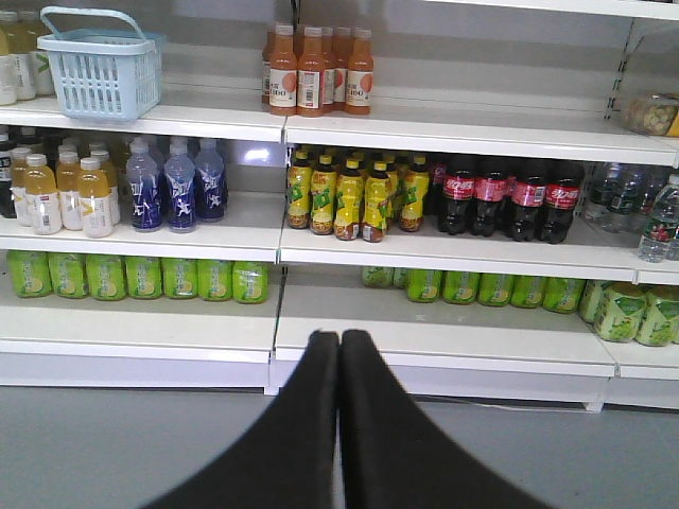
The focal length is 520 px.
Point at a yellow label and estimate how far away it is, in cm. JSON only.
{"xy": [324, 180], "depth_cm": 119.1}
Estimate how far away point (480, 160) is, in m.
1.26
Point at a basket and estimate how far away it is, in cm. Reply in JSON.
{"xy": [107, 79], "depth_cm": 105.8}
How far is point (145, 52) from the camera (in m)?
1.00
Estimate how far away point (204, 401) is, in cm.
134.9
